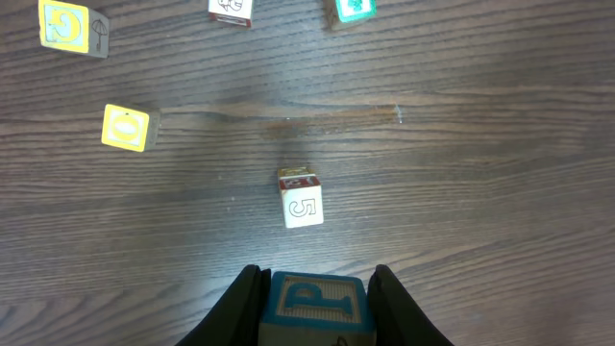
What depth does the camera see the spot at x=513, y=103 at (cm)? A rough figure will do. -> 30
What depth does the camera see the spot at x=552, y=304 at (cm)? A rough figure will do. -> 37
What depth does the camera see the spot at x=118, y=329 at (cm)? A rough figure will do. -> 30
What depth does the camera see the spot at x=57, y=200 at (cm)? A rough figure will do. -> 26
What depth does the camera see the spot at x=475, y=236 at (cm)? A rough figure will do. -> 33
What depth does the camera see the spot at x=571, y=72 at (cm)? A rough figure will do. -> 30
